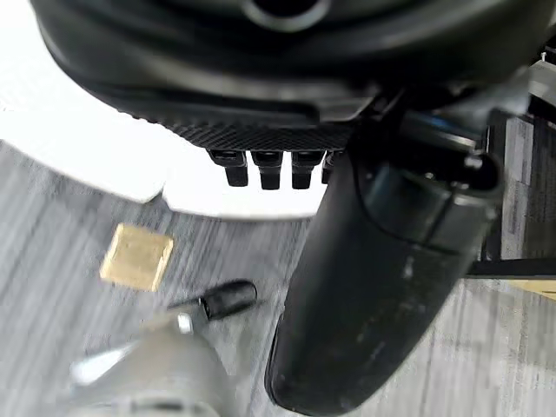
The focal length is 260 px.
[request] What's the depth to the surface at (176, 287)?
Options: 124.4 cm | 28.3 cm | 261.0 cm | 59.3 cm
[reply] 59.3 cm
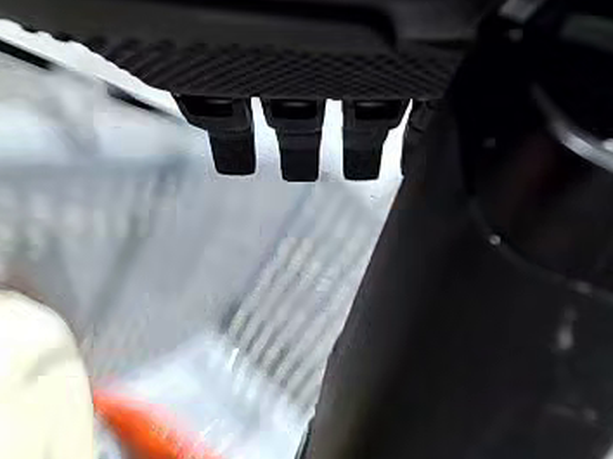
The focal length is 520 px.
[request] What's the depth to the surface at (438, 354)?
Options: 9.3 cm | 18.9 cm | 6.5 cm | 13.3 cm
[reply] 6.5 cm
